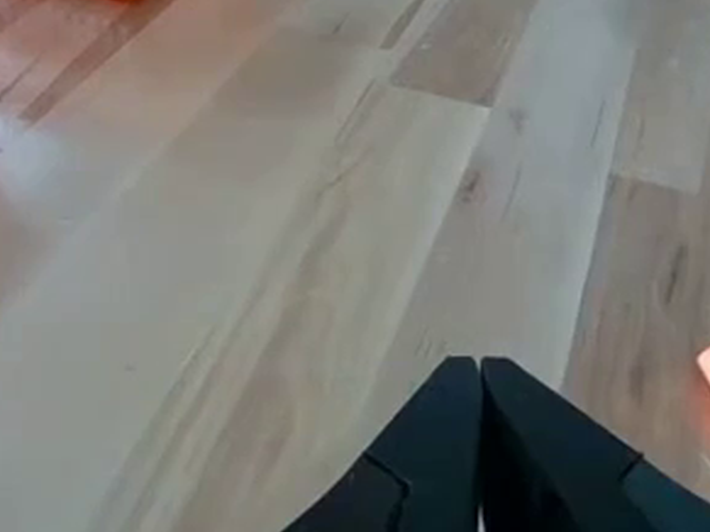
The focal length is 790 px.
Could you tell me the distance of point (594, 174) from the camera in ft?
0.817

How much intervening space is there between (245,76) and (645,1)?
177 millimetres

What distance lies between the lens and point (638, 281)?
21.7 centimetres

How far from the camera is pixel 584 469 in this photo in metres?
0.071

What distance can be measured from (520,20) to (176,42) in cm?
13.5

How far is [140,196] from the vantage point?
9.28 inches

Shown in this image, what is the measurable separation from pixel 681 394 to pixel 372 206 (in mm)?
101

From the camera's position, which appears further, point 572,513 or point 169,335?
point 169,335

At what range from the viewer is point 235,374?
193mm

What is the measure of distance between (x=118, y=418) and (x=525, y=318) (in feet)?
0.339

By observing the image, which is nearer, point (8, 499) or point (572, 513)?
point (572, 513)

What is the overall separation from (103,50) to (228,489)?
182 mm

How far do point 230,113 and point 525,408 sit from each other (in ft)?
0.657

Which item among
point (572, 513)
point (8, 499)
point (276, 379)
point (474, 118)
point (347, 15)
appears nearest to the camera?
point (572, 513)

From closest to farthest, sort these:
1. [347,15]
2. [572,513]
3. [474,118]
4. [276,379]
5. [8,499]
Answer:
[572,513] < [8,499] < [276,379] < [474,118] < [347,15]

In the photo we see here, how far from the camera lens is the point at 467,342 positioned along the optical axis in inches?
7.91

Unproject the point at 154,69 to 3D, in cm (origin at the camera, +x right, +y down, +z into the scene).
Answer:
(-6.9, -6.9, 28.2)

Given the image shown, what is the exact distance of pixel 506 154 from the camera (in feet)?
0.836

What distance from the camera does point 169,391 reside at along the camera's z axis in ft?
0.620

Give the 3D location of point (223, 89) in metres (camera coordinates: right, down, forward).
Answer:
(-0.045, -0.061, 0.275)

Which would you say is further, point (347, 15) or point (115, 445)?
point (347, 15)

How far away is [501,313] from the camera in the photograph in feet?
0.681

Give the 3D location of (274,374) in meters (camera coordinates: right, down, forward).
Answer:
(-0.019, 0.026, 0.193)
